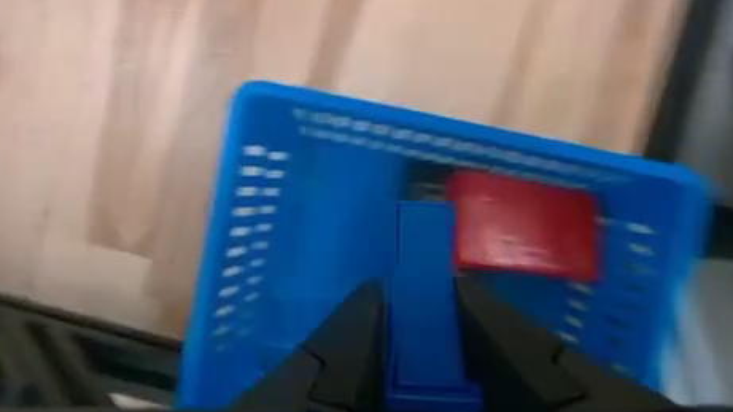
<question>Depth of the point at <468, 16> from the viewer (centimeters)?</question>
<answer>I'd estimate 22.1 cm.</answer>
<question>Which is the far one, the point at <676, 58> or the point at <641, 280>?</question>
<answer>My answer is the point at <676, 58>.</answer>
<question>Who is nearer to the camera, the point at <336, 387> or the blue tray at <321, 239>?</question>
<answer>The point at <336, 387> is the nearer one.</answer>
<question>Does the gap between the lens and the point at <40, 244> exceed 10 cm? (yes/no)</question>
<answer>yes</answer>
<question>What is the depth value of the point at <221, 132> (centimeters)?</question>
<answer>Its depth is about 22.1 cm.</answer>
